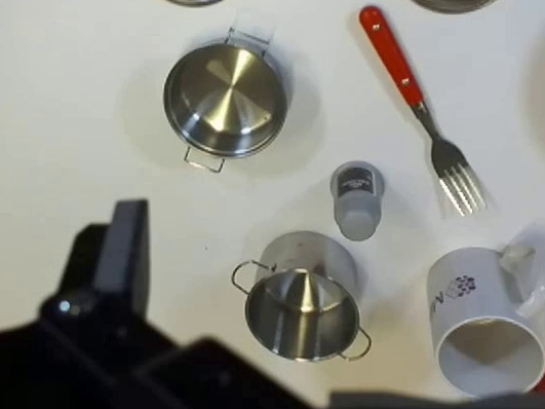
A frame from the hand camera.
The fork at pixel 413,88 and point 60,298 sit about 0.505 m from each other.
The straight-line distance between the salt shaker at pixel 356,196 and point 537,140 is 0.147 m.
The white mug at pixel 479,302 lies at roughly 0.587 m from the camera.
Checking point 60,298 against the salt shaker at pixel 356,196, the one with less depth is point 60,298.
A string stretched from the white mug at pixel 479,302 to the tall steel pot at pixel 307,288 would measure 0.141 m.
